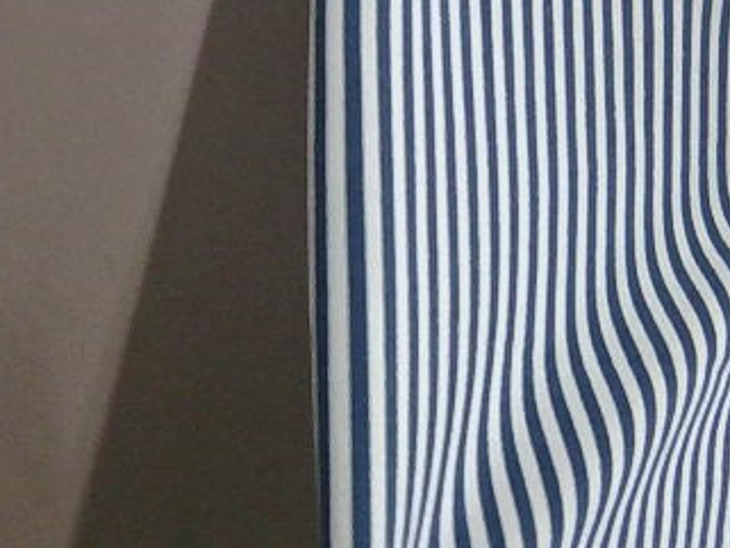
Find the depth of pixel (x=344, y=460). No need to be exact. 19 cm
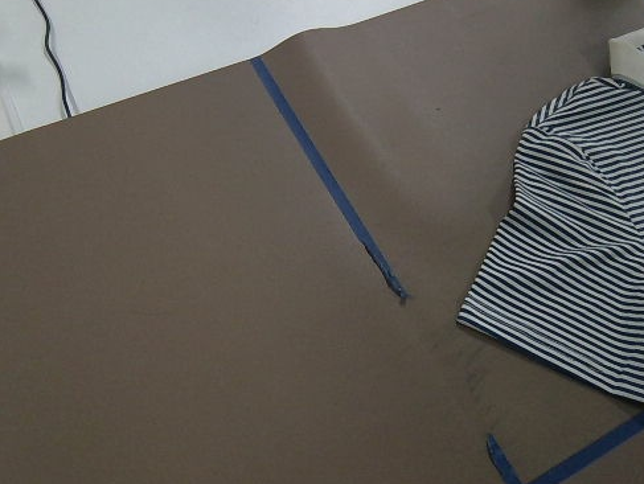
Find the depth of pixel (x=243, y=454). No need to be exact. 39 cm
